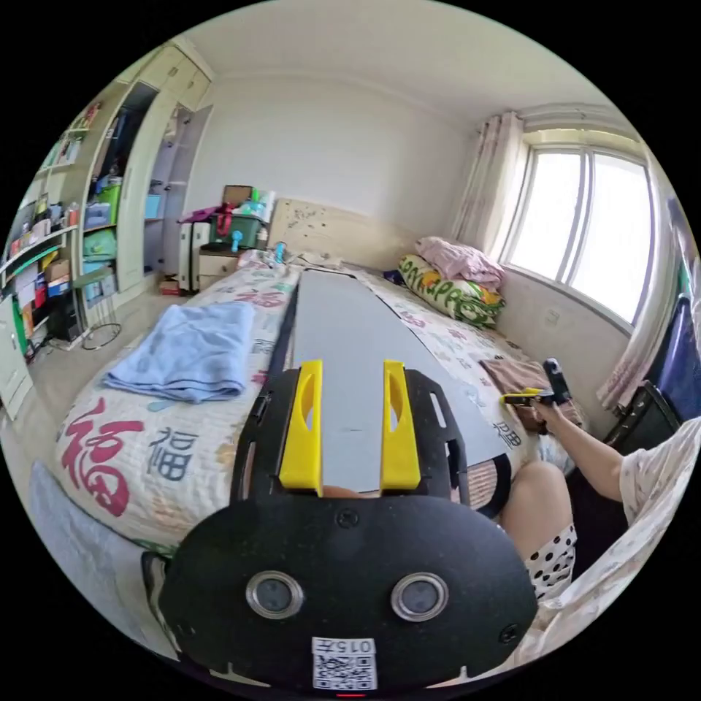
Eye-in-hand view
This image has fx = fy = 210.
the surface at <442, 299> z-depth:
134.1 cm
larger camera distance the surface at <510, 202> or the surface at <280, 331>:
The surface at <510, 202>
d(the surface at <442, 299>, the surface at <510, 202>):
133.0 cm
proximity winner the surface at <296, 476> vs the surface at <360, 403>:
The surface at <296, 476>
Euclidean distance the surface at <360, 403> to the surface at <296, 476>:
33.8 cm
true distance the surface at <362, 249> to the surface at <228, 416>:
217.9 cm
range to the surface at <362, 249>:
203.6 cm
